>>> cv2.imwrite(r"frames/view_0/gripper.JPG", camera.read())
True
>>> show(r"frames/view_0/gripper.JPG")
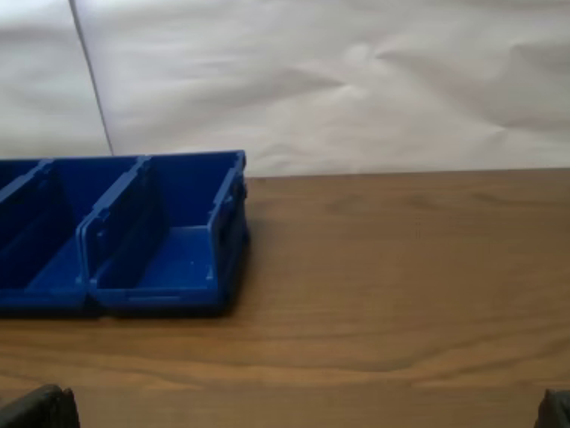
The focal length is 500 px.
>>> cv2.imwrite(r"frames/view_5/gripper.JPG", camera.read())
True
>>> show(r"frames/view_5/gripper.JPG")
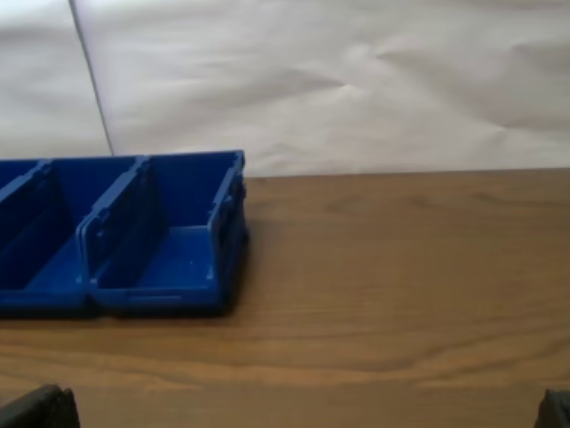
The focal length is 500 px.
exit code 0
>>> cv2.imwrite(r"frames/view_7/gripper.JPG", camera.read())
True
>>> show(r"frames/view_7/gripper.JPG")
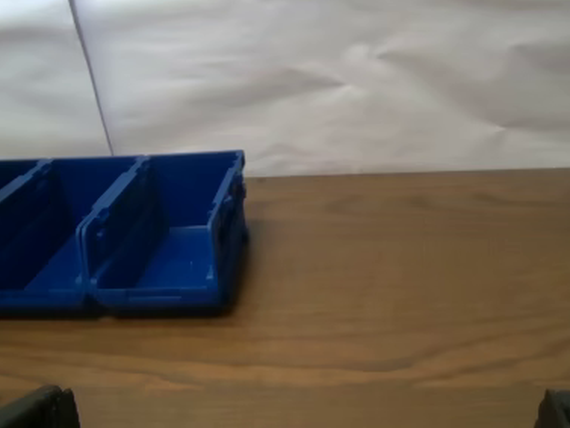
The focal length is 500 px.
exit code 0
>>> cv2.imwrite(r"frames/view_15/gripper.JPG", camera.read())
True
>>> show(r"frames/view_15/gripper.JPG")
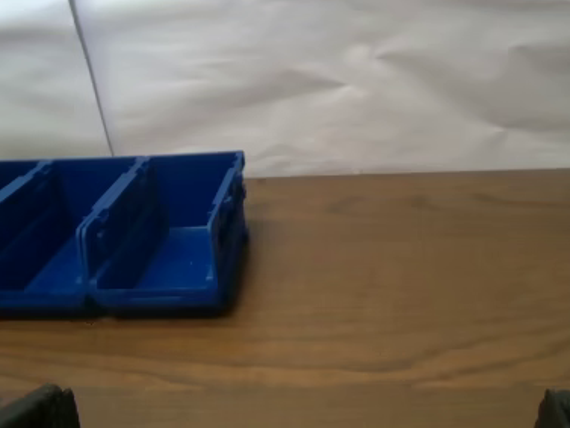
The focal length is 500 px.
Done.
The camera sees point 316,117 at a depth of 0.568 m.
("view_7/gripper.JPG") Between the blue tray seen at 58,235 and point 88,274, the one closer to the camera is point 88,274.
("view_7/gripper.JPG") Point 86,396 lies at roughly 0.327 m from the camera.
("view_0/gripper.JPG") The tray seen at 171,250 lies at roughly 0.479 m from the camera.
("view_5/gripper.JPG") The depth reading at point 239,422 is 0.297 m.
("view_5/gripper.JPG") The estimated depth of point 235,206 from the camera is 0.426 m.
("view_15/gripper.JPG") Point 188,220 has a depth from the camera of 0.514 m.
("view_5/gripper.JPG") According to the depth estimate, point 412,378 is 0.316 m from the camera.
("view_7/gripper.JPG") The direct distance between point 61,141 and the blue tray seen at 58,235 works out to 0.169 m.
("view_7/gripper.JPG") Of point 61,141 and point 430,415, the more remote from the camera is point 61,141.
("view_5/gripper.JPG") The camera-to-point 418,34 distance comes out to 0.519 m.
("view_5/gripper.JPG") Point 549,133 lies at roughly 0.568 m from the camera.
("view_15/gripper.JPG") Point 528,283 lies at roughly 0.397 m from the camera.
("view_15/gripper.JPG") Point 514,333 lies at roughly 0.346 m from the camera.
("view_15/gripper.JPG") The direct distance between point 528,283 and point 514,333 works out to 0.069 m.
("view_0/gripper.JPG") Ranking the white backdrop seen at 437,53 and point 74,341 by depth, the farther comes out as the white backdrop seen at 437,53.
